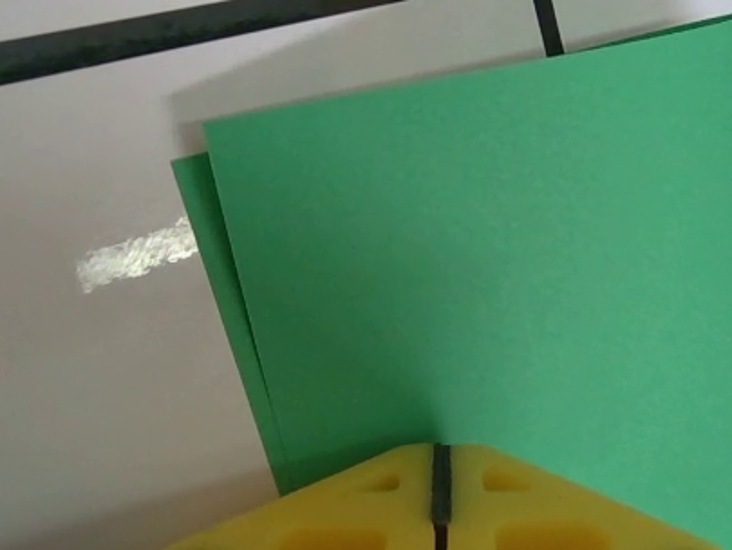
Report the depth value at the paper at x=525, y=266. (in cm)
9.7

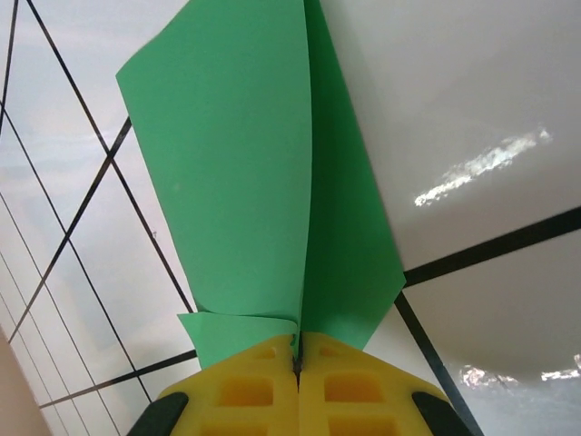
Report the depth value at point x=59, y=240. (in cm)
24.6

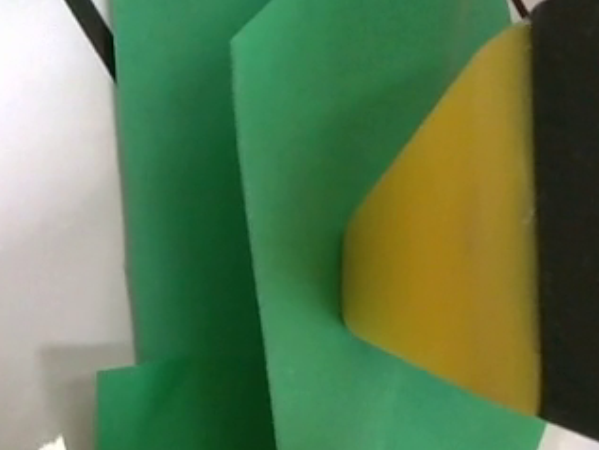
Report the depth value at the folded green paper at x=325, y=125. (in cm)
11.6

